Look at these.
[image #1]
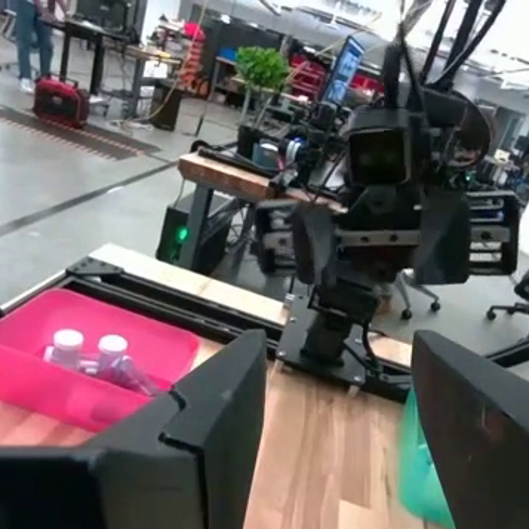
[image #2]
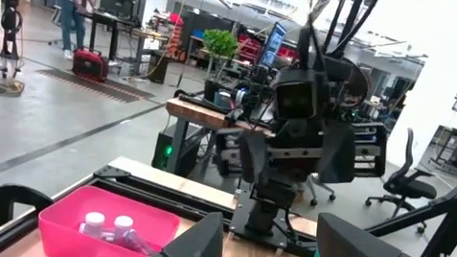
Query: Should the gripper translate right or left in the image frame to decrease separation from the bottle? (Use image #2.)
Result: left
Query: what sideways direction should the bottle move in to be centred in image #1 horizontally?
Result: right
